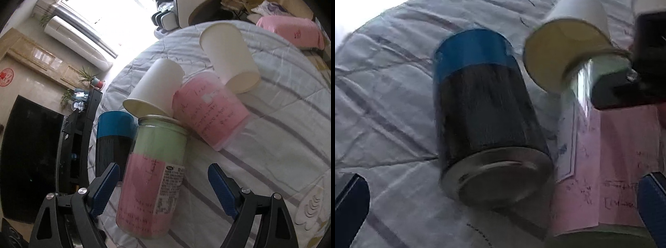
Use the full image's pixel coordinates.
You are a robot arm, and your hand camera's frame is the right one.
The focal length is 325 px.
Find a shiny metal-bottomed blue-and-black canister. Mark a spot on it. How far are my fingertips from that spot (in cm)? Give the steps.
Where the fingertips would meet: pixel (500, 166), depth ≈ 13.1 cm
Shiny metal-bottomed blue-and-black canister: pixel (482, 120), depth ≈ 17.2 cm
Ahead = object depth − fingertip depth = 17.2 − 13.1 = 4.1 cm
Right of the fingertips ≈ -0.9 cm
Down from the fingertips ≈ -1.4 cm
Straight-line distance = √(ahead² + right² + down²) = √(4.1² + (-0.9)² + (-1.4)²) = 4.4 cm
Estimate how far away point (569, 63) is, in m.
0.234
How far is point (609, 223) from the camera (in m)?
0.122
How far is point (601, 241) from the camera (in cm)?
12.7
